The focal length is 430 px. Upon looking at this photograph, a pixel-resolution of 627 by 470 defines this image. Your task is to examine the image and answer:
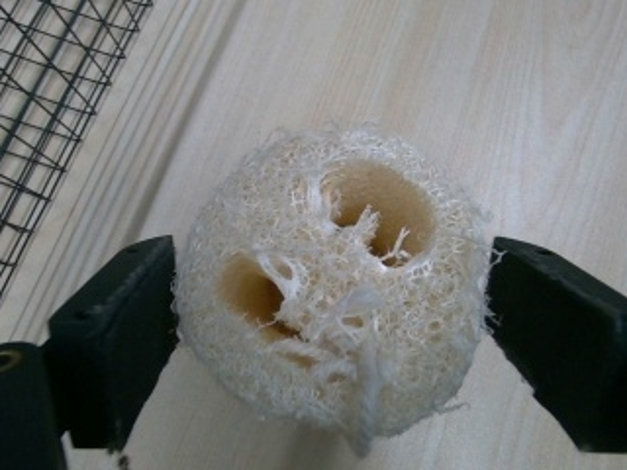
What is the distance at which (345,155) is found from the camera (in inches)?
3.47

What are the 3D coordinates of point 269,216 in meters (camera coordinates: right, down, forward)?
(-0.009, -0.004, 0.085)

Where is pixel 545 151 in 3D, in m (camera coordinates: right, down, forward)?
(0.092, -0.033, 0.172)

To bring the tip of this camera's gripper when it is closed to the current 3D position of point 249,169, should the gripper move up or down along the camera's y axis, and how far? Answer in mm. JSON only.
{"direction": "up", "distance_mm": 22}

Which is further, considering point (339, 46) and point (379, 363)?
point (339, 46)

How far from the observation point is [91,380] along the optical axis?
6.4cm

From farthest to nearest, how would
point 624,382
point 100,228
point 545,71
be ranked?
point 545,71 → point 100,228 → point 624,382

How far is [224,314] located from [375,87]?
0.130 meters

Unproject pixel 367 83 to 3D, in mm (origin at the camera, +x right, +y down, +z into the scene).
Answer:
(22, -62, 175)

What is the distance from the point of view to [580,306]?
0.241 feet

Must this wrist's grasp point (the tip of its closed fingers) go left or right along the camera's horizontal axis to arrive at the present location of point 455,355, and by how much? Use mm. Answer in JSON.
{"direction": "right", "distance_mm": 20}

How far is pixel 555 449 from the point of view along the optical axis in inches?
5.91

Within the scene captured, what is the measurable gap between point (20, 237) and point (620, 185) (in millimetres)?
232

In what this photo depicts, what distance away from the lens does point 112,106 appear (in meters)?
0.169

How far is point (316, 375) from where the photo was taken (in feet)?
0.237

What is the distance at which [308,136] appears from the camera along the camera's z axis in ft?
0.299

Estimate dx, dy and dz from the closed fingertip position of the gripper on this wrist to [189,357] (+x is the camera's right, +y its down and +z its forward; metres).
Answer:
(-0.049, 0.036, 0.037)

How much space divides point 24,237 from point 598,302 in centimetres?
17.9

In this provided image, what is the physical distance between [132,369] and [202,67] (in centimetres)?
13.9

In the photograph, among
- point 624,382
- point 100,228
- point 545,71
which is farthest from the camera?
point 545,71

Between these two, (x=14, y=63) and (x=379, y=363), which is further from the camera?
(x=14, y=63)

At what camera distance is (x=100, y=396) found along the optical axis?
0.211 ft

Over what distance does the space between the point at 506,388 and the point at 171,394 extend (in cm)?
11.9

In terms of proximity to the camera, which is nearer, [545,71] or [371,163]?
[371,163]

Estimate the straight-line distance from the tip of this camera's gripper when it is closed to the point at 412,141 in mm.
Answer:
80

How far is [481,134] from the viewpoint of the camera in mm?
173

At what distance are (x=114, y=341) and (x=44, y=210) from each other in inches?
4.78
